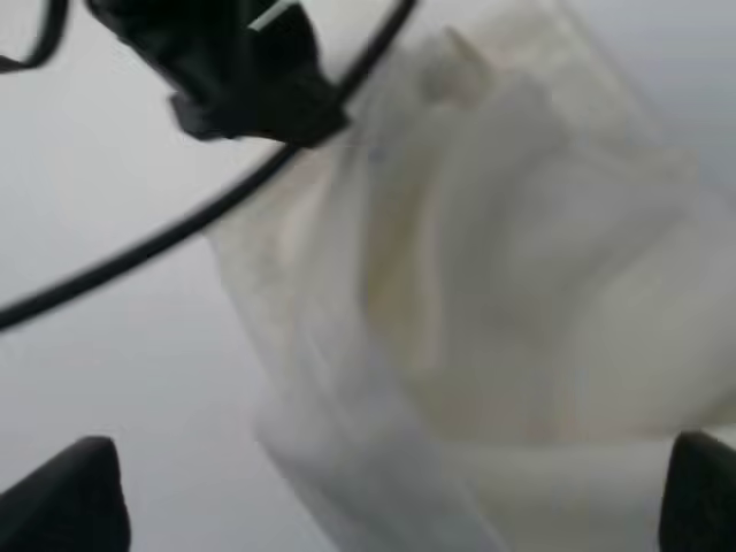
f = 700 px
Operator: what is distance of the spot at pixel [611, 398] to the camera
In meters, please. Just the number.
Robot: 0.265
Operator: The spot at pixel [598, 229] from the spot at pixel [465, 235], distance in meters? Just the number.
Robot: 0.053
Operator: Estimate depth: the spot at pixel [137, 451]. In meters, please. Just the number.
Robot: 0.338
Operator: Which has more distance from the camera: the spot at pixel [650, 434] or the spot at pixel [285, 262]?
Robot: spot at pixel [285, 262]
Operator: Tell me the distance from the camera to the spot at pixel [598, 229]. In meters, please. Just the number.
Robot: 0.274
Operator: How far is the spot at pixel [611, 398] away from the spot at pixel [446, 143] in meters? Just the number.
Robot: 0.124
